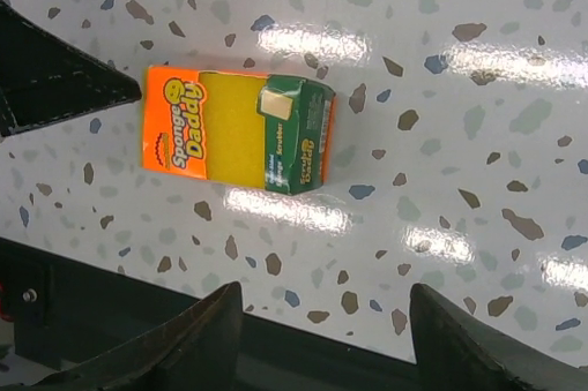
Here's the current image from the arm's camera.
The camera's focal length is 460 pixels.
Would the sponge pack at <244, 129> remain out ahead of the end effector after it moves 9.7 centimetres forward? Reply YES or NO.
Answer: YES
which way to nudge the arm for the sponge pack at <244, 129>, left or right
Answer: Left!
